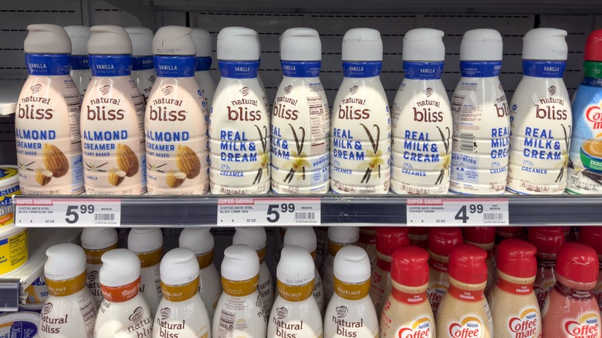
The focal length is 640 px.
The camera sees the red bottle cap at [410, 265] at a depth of 92 cm.
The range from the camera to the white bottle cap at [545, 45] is 89 cm.
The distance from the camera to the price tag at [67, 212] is 86 cm.
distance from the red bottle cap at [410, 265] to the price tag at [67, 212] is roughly 48 cm
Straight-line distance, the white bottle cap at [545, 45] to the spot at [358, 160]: 31 cm.
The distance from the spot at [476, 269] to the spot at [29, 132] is 65 cm.
